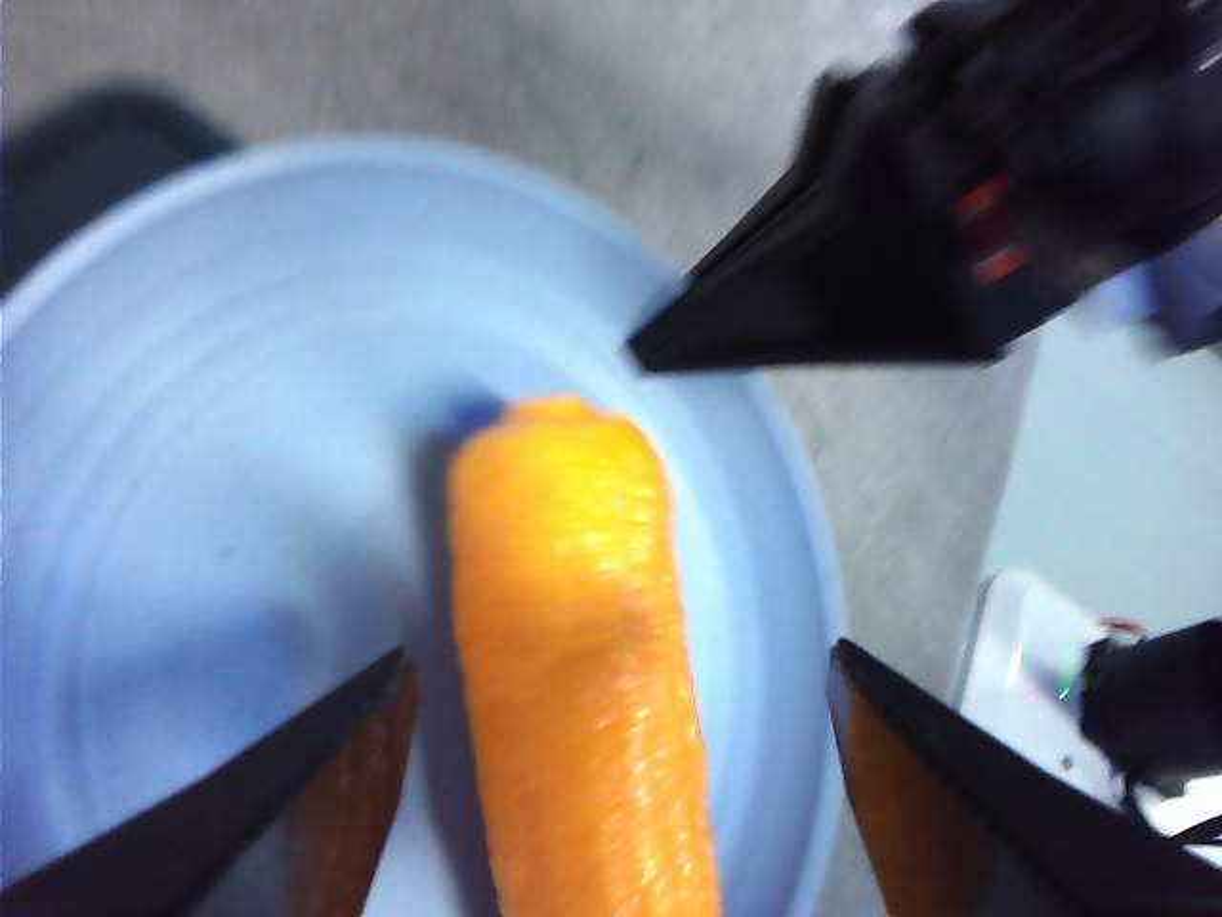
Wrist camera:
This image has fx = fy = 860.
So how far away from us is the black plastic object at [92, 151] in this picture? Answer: 12.0 inches
